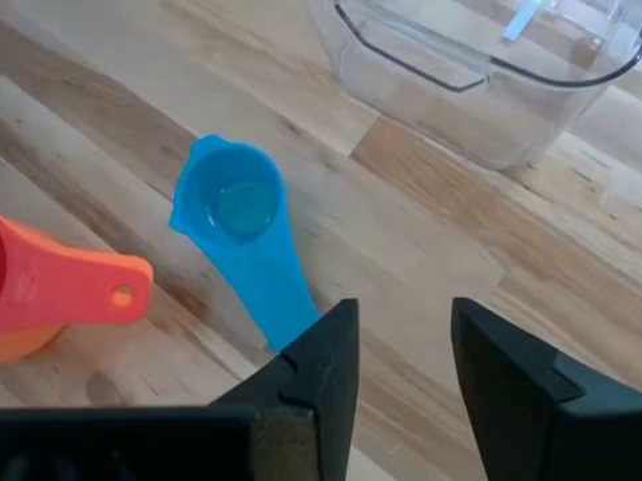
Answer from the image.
> To make the red measuring cup at (20,286)'s bounding box enclose the light blue cup at (232,213) as well, do you extend it on the left or right side?
Right
> In this frame rotated by 180 degrees, is the light blue cup at (232,213) to the left or right of the red measuring cup at (20,286)?
Left
